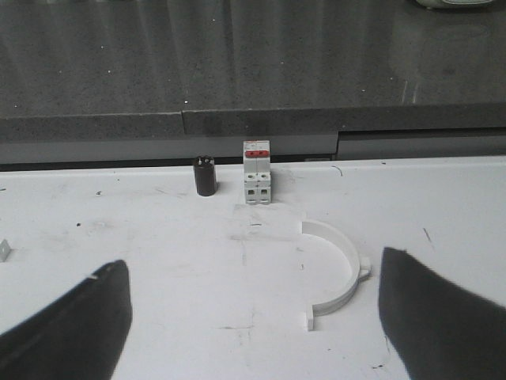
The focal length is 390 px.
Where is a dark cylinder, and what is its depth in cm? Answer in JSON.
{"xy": [204, 172], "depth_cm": 51.9}
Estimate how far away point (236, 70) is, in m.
0.639
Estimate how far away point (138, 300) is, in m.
0.417
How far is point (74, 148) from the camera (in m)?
0.590
